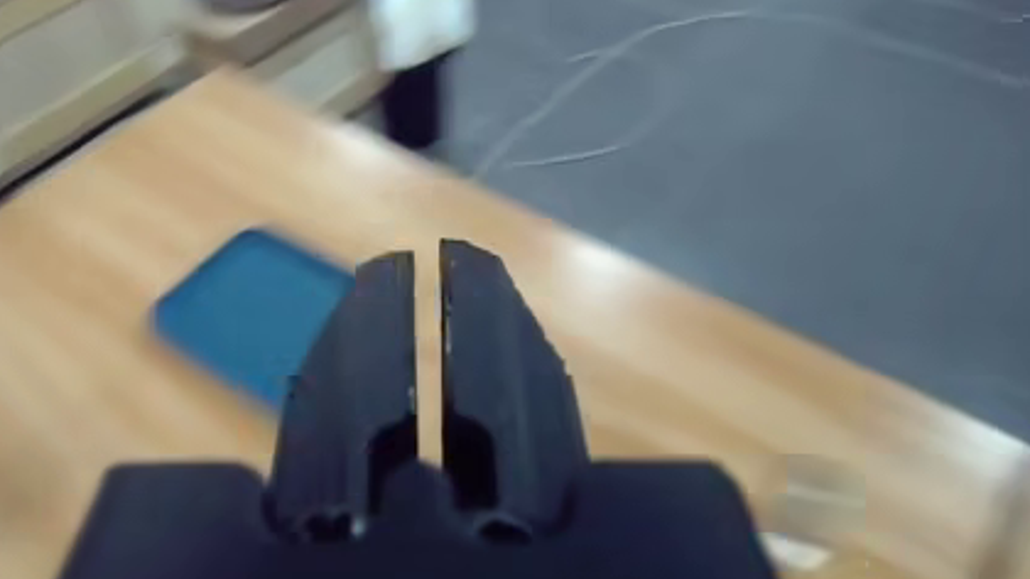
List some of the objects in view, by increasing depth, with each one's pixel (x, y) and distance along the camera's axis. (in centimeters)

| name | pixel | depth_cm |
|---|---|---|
| blue tray | [251, 315] | 70.9 |
| black trash bin | [413, 101] | 189.0 |

